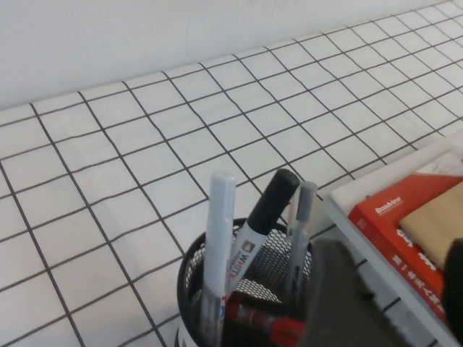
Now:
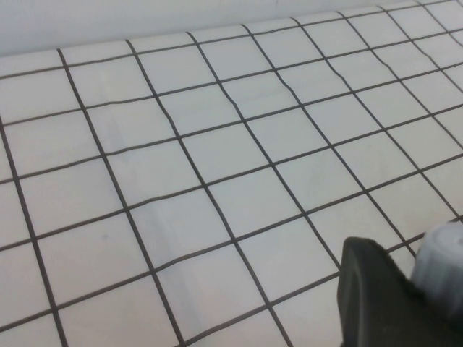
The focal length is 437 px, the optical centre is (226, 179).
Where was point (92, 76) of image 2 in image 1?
[56, 120]
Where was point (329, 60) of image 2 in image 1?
[227, 92]
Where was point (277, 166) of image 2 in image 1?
[190, 169]
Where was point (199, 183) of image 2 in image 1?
[136, 185]
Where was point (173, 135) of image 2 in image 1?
[117, 155]
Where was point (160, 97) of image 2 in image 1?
[106, 130]
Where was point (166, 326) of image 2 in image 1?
[119, 273]
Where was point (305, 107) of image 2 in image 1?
[209, 127]
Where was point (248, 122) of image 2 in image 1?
[169, 141]
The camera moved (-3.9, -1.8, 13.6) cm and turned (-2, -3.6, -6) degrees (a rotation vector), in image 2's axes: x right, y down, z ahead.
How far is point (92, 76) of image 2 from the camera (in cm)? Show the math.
Same point in image 1: (56, 120)
Lens distortion: small
Without the rotation = (56, 120) rotated by (2, 3.6, 6) degrees = (94, 90)
Disparity in y = 90 - 76 = 14 px
Pixels from centre = 90 - 179 = -89 px
Depth = (focal length * move down - pixels from centre * move ahead) / disparity = (437 * (-1.8) - (-89) * 13.6) / 14 = (-786.6 - (-1210.4)) / 14 = 423.8 / 14 = 30.3 cm
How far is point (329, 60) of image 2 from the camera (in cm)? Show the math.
Same point in image 1: (227, 92)
Lens distortion: small
Without the rotation = (227, 92) rotated by (2, 3.6, 6) degrees = (265, 78)
Disparity in x = 265 - 329 = -64 px
Pixels from centre = 265 - 226 = 39 px
Depth = (focal length * move right - pixels from centre * move ahead) / disparity = (437 * (-3.9) - 39 * 13.6) / (-64) = (-1704.3 - 530.4) / (-64) = -2234.7 / (-64) = 34.9 cm
